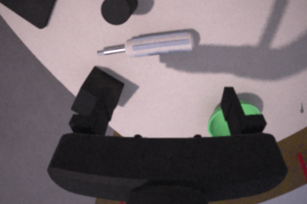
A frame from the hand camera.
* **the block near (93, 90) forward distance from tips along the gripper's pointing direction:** 4 centimeters.
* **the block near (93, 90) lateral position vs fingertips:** Left: 9 centimeters.
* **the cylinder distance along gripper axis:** 5 centimeters.
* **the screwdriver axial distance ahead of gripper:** 6 centimeters.
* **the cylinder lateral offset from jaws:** Left: 4 centimeters.
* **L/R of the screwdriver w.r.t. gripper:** Left.
